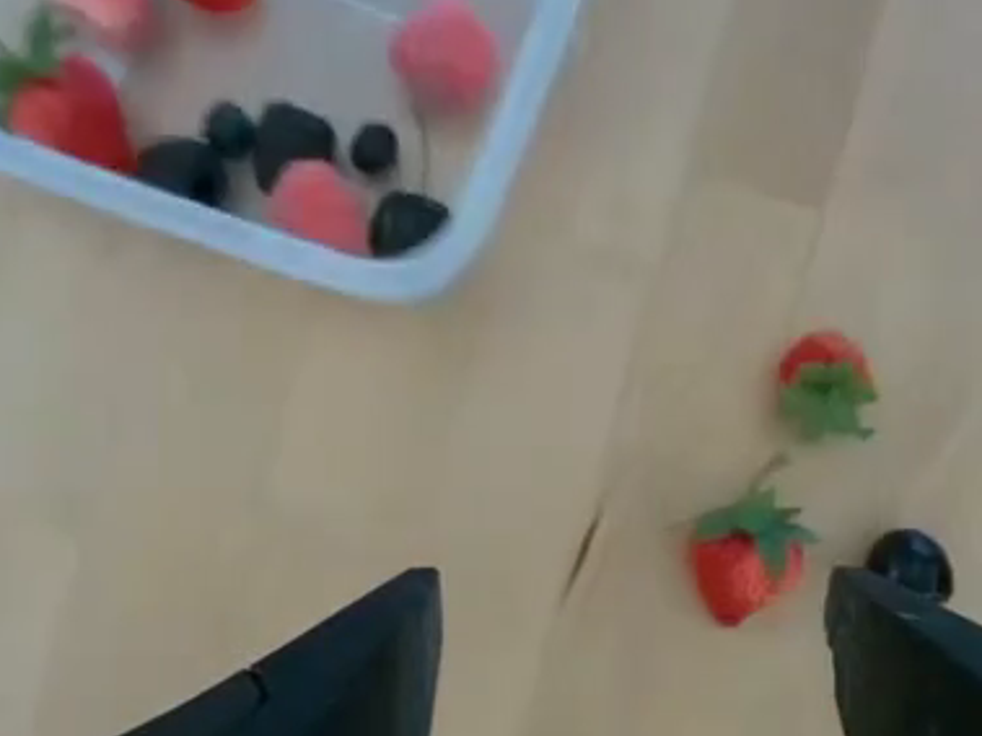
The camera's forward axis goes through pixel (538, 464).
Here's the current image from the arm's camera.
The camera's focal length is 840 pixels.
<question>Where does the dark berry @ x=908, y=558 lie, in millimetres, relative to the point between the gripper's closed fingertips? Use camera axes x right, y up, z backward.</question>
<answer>(100, -9, -140)</answer>
